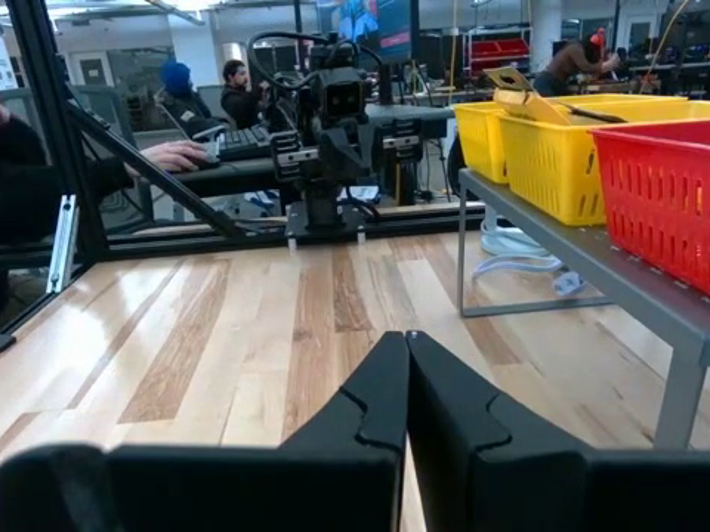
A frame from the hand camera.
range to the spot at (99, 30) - 145.0 inches
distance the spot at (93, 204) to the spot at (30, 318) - 8.5 inches
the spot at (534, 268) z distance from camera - 23.9 inches
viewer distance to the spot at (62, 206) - 27.4 inches
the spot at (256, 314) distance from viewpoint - 21.5 inches
